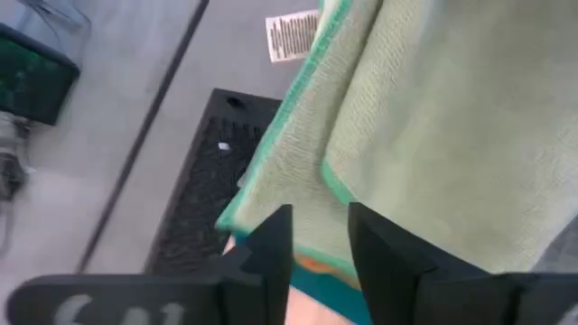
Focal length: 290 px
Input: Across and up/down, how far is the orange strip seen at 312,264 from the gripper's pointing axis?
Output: 0.2 cm right; 5.7 cm down
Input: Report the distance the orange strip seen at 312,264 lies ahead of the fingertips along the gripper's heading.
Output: 4.4 cm
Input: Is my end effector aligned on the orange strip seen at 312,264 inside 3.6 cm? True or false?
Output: False
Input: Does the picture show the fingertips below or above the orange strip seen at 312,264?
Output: Above
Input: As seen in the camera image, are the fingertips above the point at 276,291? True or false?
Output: True
